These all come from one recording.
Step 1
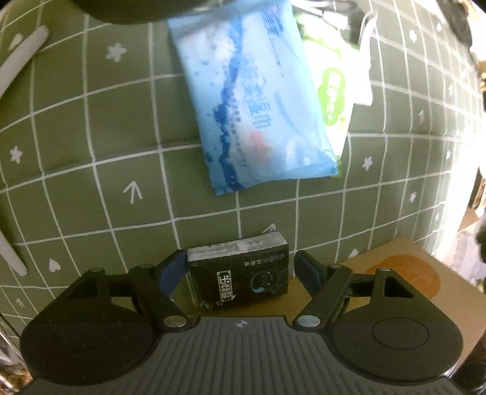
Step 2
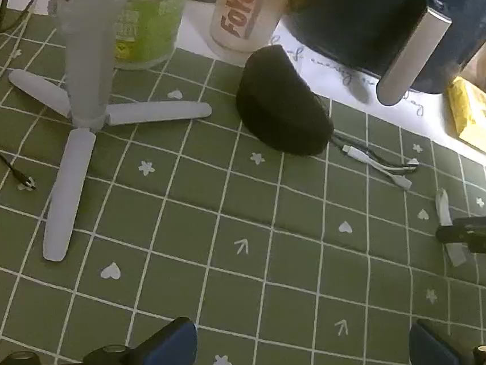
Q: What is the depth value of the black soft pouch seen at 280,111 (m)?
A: The black soft pouch seen at 280,111 has a depth from the camera of 0.386m.
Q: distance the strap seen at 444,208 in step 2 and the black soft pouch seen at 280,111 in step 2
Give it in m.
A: The black soft pouch seen at 280,111 in step 2 lies at a distance from the strap seen at 444,208 in step 2 of about 0.221m.
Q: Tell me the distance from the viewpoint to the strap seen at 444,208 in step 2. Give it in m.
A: Relative to the camera, the strap seen at 444,208 in step 2 sits at a depth of 0.472m.
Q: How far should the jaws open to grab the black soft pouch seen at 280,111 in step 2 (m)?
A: The real-world width of the black soft pouch seen at 280,111 in step 2 is close to 0.074m.
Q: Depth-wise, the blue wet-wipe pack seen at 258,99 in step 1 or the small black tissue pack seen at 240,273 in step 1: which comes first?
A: Comparing how far the blue wet-wipe pack seen at 258,99 in step 1 and the small black tissue pack seen at 240,273 in step 1 are from the camera, the nearer is the blue wet-wipe pack.
